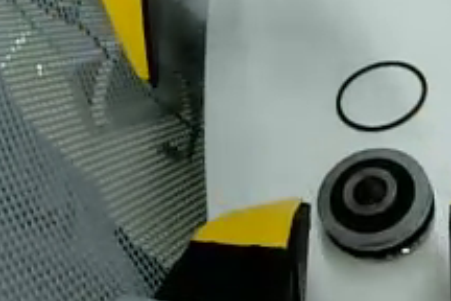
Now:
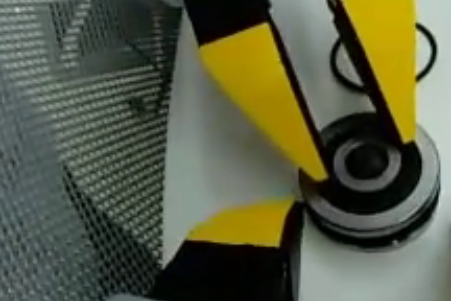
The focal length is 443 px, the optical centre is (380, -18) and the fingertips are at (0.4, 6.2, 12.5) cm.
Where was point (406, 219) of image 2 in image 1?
[405, 233]
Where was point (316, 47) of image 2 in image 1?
[325, 93]
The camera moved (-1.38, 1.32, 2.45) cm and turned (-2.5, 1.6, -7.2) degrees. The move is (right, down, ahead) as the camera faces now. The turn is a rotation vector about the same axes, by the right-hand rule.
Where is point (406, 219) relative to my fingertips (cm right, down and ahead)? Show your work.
In image 1: (405, 233)
Lens distortion: too large to triangulate
Depth by eye ≈ 10.8 cm
Right of the camera ≈ 0.7 cm
Down from the camera ≈ 6.4 cm
From the fingertips = (right, down, depth) - fingertips = (0.7, 6.4, 10.8) - (0.4, 6.2, 12.5) = (0.3, 0.2, -1.7) cm
Would closing now pinch that exact spot? yes
